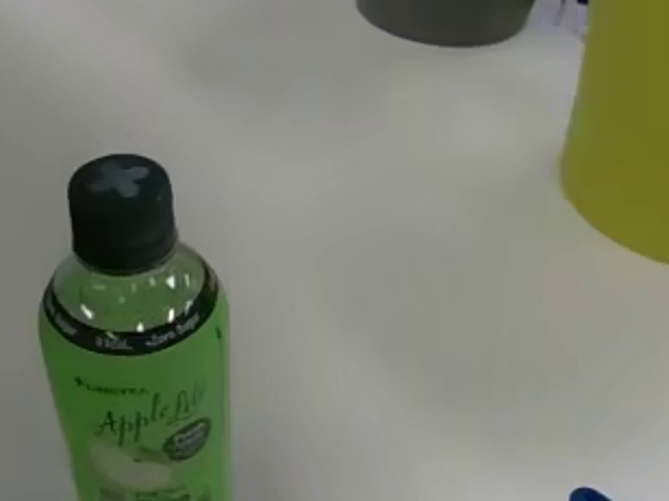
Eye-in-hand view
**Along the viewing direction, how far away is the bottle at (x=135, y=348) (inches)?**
Close to 10.1 in.

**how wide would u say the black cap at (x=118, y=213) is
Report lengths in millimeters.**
It measures about 29 mm.

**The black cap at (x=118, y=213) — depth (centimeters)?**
23.7 cm, roughly.

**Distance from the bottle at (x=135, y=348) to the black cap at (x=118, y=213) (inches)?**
Roughly 1.7 in.

